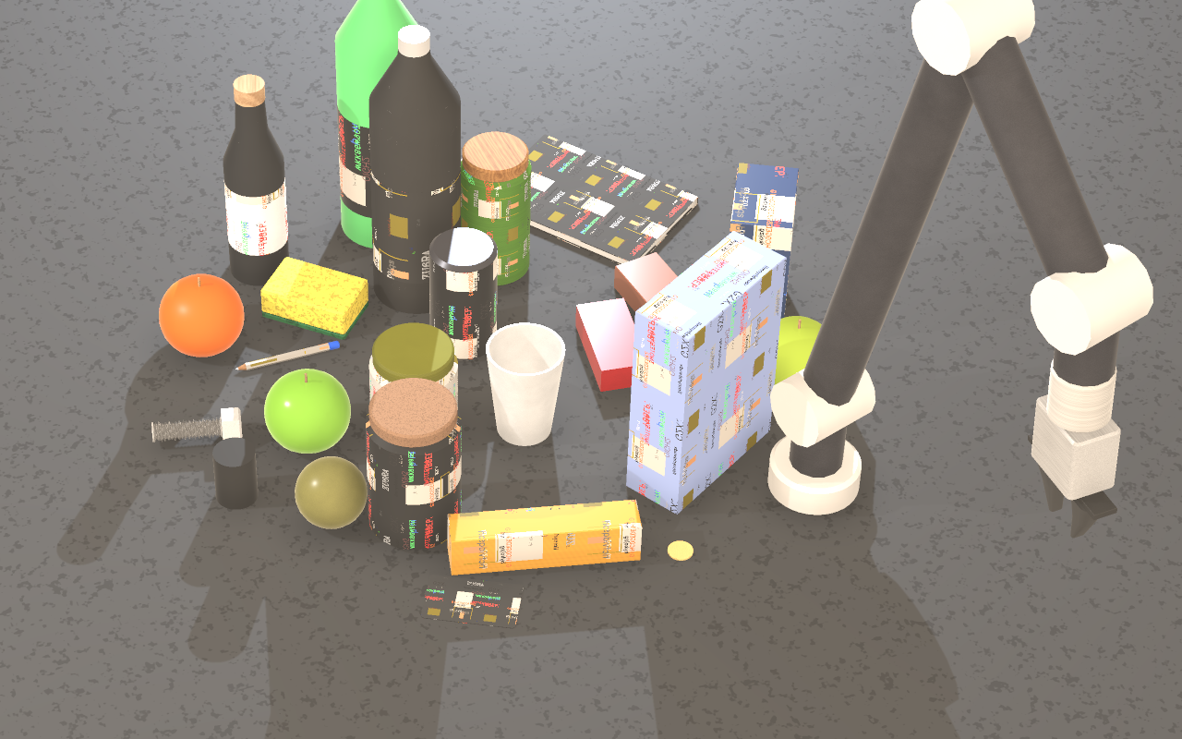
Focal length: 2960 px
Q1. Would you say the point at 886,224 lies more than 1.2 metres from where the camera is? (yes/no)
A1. Yes

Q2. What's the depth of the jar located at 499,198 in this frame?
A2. 2.91 metres

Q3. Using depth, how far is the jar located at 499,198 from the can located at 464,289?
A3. 0.12 metres

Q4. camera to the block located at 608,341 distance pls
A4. 2.90 metres

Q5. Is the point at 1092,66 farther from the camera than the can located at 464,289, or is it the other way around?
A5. The point at 1092,66

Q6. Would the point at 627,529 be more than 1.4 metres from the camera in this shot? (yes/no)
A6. Yes

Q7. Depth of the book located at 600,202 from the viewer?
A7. 3.09 metres

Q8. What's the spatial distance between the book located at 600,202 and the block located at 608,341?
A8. 0.24 metres

